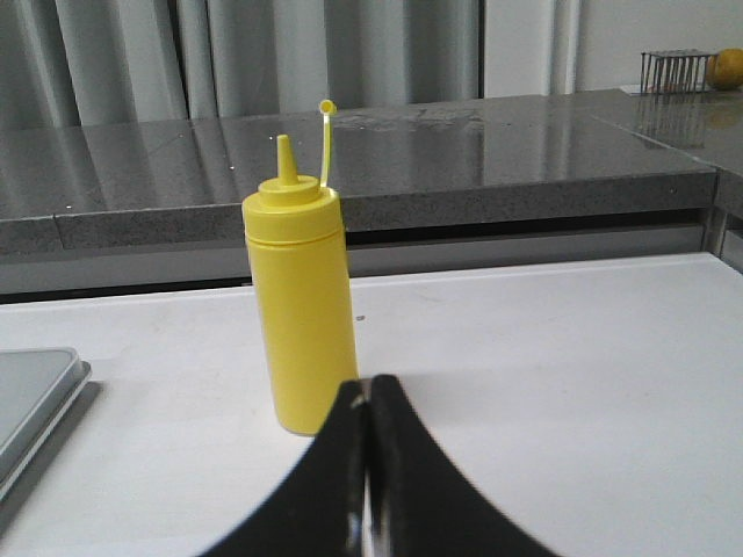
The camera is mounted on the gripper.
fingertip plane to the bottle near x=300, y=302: 22.4 cm
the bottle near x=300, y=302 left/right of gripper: left
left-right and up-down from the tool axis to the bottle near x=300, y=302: left by 4.7 cm, then down by 7.5 cm
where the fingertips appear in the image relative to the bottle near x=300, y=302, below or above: below
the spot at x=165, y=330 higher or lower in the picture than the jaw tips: higher
